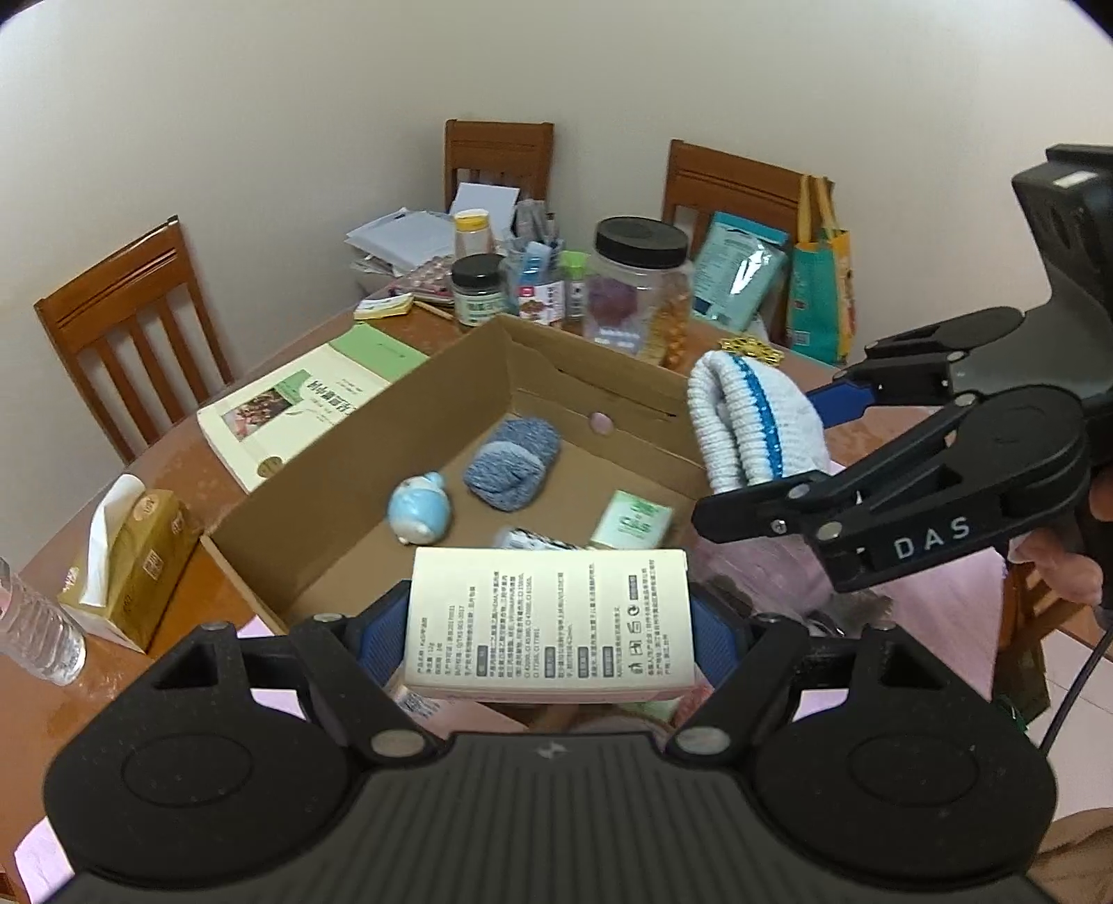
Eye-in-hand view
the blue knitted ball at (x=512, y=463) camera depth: 38.0 centimetres
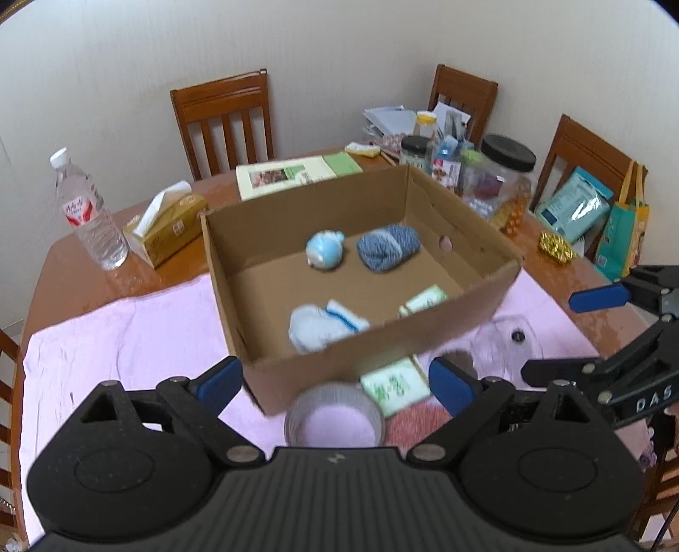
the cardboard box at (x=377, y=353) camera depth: 26.0 centimetres
